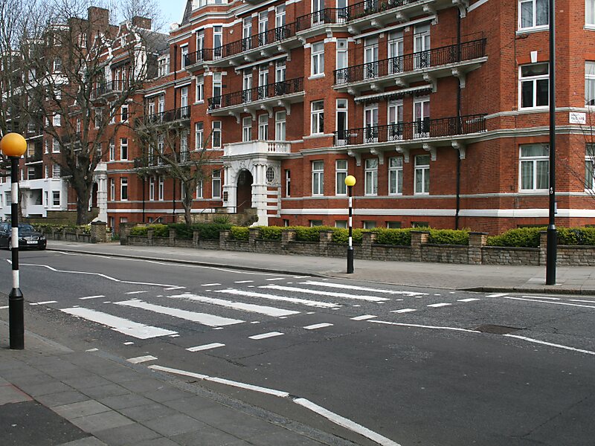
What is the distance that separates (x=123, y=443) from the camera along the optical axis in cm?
499

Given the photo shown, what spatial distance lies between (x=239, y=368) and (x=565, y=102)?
21878mm

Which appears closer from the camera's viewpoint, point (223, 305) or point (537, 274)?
point (223, 305)

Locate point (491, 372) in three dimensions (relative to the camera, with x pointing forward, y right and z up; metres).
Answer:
(7.43, 2.41, -1.86)

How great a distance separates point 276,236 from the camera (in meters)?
29.4

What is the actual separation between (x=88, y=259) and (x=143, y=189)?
2875cm

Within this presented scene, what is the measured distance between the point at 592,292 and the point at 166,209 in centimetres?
4253

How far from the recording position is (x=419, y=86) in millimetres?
31859

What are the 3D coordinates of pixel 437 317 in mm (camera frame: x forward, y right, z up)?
(11484, 2695, -1809)

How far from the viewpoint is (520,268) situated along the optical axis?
20.1 metres

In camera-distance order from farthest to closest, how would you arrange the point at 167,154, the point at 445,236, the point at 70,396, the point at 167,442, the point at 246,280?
the point at 167,154 > the point at 445,236 > the point at 246,280 > the point at 70,396 > the point at 167,442

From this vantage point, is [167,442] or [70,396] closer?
[167,442]

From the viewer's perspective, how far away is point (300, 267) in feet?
71.9

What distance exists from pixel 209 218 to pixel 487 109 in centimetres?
1933

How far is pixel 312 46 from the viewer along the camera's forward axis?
36.6m

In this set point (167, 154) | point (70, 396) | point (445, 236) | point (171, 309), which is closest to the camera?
point (70, 396)

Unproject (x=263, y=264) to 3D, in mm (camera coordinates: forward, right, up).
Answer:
(23594, -1337, -1630)

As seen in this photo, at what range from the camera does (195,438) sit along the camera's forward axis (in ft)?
16.8

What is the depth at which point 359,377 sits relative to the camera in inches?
292

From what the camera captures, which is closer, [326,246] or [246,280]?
[246,280]

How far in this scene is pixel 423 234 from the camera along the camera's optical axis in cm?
2336

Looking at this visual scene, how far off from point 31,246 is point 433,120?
78.1 ft

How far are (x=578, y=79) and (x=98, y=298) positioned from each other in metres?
21.2
